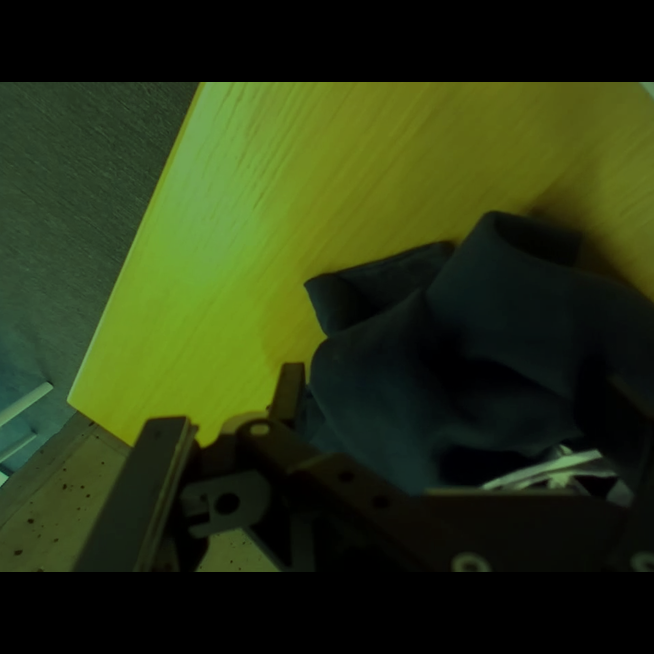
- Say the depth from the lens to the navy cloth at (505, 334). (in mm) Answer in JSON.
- {"value_mm": 155}
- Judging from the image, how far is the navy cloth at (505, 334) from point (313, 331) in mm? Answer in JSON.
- {"value_mm": 126}
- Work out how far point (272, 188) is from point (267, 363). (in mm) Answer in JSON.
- {"value_mm": 107}
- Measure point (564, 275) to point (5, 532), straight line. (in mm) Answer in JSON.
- {"value_mm": 383}
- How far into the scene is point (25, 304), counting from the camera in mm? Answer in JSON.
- {"value_mm": 1667}
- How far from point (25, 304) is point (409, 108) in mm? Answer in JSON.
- {"value_mm": 1787}
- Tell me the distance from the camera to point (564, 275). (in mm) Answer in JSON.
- {"value_mm": 147}
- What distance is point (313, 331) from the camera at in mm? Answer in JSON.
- {"value_mm": 264}
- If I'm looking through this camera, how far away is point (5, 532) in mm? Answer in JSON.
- {"value_mm": 349}
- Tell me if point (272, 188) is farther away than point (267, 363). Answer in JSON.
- {"value": false}
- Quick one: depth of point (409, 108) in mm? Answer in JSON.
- {"value_mm": 184}
